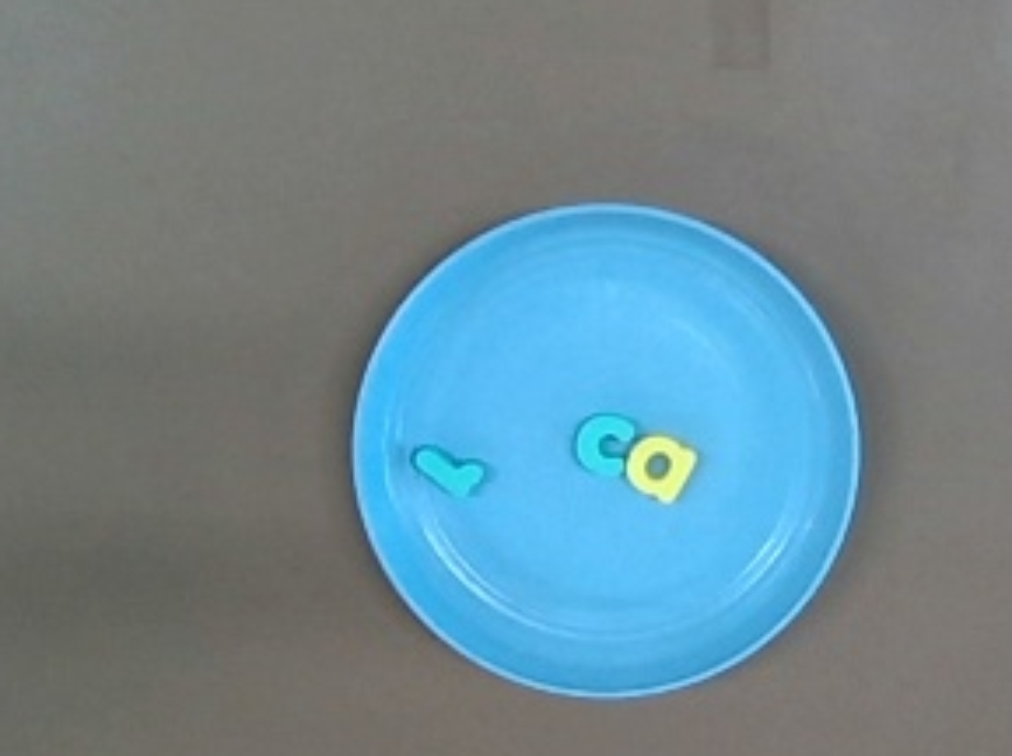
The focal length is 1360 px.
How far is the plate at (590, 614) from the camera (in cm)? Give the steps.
Real span ≈ 20.0 cm
Edge pixels: (353, 419), (861, 483)
Apparent span = √((861 - 353)² + (483 - 419)²) = 512 px
Distance = focal length × real span / apparent span = 1360 × 20.0 / 512 = 53.1 cm
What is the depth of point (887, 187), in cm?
54.2
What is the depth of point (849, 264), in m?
0.547
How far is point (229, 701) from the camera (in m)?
0.563
